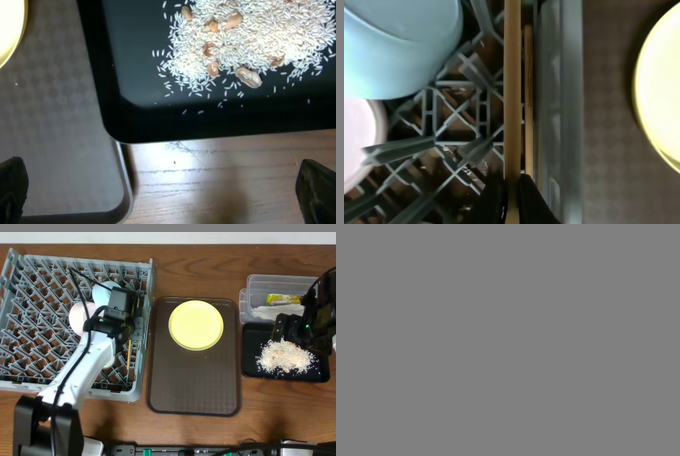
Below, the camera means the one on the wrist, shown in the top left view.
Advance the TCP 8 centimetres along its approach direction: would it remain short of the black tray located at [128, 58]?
Yes
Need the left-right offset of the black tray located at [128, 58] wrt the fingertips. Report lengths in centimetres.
Left: 3.3 centimetres
